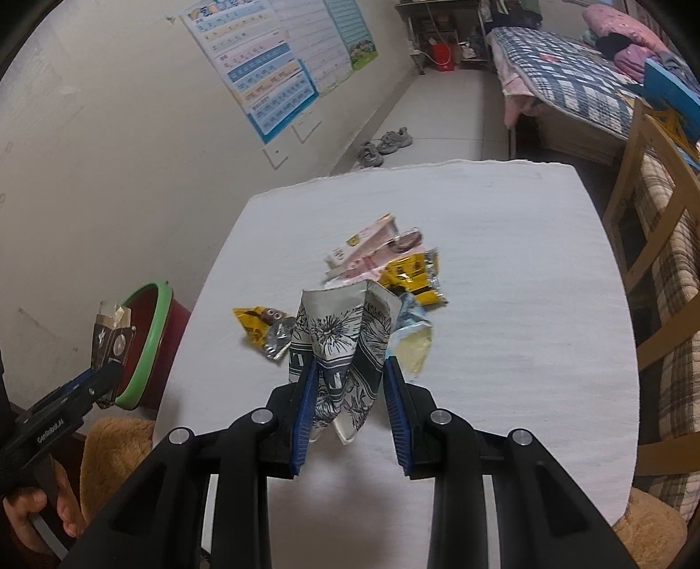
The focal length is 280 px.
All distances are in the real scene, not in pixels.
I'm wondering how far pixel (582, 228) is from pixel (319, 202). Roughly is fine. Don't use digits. thirty-five centimetres
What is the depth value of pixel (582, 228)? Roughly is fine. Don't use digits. twenty-two centimetres
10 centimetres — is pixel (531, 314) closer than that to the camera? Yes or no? no
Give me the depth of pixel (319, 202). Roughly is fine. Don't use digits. thirty-eight centimetres
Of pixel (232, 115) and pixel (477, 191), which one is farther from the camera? pixel (232, 115)
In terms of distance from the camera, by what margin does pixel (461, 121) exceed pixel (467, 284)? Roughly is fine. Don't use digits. ninety-six centimetres
